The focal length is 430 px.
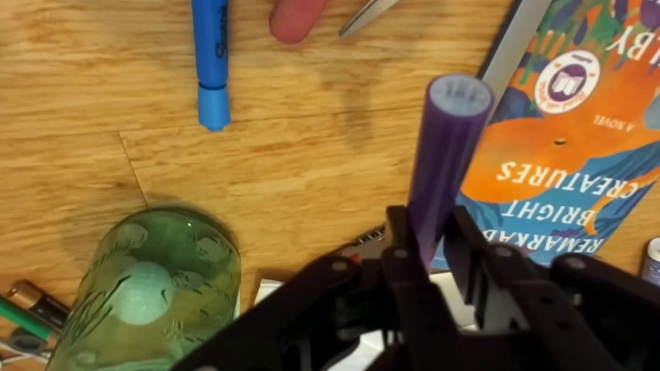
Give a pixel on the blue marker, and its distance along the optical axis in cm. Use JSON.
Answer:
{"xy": [210, 39], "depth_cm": 21.6}

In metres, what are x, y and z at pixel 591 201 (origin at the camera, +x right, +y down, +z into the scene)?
(0.184, 0.011, 0.294)

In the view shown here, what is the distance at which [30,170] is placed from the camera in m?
0.269

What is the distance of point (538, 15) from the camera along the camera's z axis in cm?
21.4

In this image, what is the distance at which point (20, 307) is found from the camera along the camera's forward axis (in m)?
0.341

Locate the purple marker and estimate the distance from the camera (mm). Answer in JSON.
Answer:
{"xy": [450, 144], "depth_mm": 120}

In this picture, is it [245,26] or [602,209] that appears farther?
[602,209]

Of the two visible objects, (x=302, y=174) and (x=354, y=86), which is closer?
(x=354, y=86)

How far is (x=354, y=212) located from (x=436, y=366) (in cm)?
24.7

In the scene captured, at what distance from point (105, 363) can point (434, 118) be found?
18.5 cm

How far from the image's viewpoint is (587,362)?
74mm

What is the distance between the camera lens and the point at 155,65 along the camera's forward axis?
0.782 feet

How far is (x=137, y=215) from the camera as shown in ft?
0.941

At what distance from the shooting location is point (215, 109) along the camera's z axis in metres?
0.240

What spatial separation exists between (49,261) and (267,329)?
288 mm

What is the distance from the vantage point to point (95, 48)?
22.9 cm

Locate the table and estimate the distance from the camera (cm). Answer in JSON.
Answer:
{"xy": [299, 150], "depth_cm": 28.3}

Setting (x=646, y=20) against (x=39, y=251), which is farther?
(x=39, y=251)

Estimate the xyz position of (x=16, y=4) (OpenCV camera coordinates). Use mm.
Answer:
(-149, -87, 213)

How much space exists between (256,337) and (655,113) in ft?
0.913
